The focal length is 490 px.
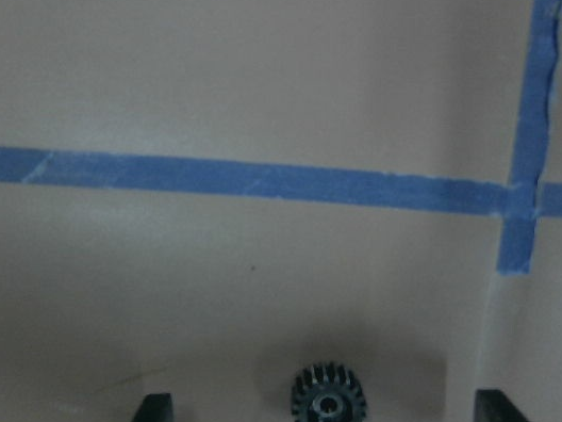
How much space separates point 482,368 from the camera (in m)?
0.150

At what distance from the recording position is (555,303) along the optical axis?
0.484 ft

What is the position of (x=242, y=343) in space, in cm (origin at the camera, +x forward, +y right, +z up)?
(14.9, -1.2, -4.0)

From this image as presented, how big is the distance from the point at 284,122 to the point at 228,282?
5.0 cm

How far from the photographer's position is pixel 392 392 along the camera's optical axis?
15.1 centimetres

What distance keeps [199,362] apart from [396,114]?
3.70 inches

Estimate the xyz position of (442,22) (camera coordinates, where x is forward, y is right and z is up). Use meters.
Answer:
(0.138, 0.045, 0.052)

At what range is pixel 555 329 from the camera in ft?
0.488

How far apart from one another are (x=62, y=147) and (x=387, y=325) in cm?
10.9

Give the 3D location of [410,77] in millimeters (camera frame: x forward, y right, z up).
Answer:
(140, 36, 38)

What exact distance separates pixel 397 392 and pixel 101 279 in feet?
0.316

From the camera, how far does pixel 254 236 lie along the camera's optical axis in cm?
14.5

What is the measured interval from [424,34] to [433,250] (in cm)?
6.2

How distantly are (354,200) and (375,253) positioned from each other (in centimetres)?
1.7

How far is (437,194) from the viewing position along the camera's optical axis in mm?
144

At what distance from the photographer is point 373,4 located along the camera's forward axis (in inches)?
5.43

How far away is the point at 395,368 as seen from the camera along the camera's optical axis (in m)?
0.150

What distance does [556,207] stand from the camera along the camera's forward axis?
0.473 ft
